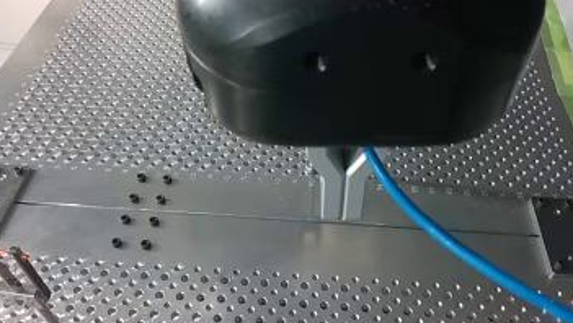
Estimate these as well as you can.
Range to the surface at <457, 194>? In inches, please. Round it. Depth: 22 inches.
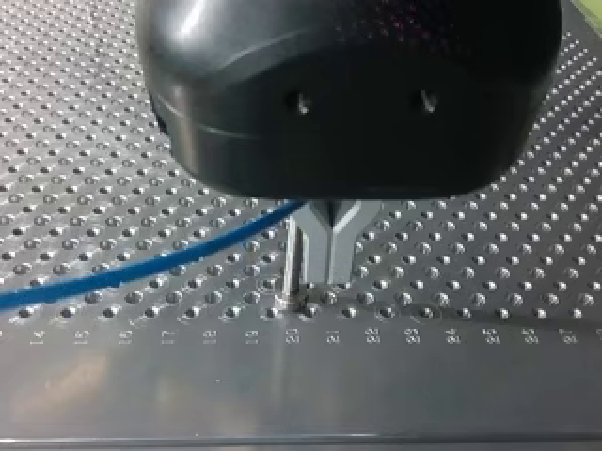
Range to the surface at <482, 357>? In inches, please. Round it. Depth: 11 inches.
